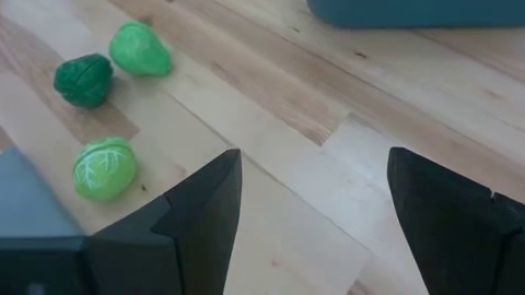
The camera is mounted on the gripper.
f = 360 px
**Turned upside down, would this picture show the dark green broccoli-like toy at x=85, y=72 on the gripper's left?**
no

**If this image loads line by line from the top down, which of the light green toy at x=104, y=169 or the dark green broccoli-like toy at x=85, y=72 appears on screen first?**
the dark green broccoli-like toy

**To push the light green toy at x=104, y=169 aside, should the gripper travel along the left or right part of the frame?**
left

